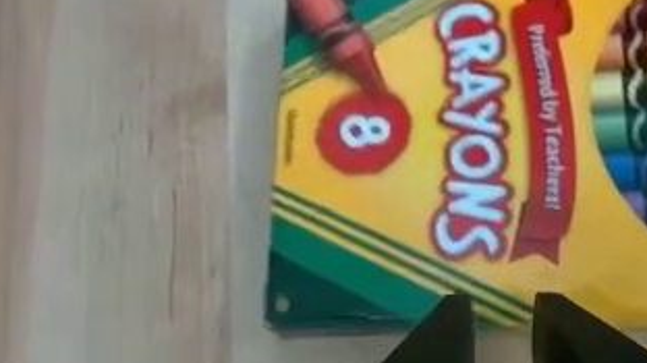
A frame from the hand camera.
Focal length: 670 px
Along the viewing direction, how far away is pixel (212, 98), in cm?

15.2

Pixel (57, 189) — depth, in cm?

15.6

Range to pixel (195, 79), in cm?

15.6

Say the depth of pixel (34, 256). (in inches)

6.0

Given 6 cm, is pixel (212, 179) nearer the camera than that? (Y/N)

N

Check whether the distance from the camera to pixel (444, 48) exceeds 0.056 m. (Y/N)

Y

